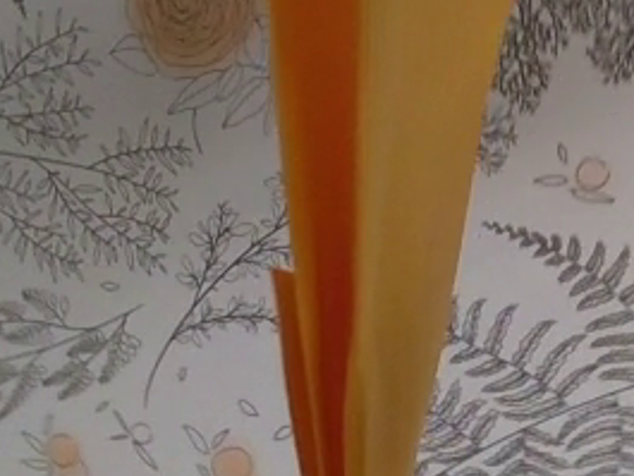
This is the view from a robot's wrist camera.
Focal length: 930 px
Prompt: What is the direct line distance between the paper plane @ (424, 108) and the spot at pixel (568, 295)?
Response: Roughly 14.3 cm

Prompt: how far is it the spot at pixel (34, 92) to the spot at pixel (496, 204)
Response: Roughly 14.1 cm

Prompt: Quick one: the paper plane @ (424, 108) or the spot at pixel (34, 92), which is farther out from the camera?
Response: The spot at pixel (34, 92)

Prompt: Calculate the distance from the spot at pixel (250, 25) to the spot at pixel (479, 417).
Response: Roughly 11.9 cm

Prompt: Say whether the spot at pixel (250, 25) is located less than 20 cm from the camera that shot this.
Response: Nope

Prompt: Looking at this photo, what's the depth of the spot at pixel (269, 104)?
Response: Roughly 25.2 cm

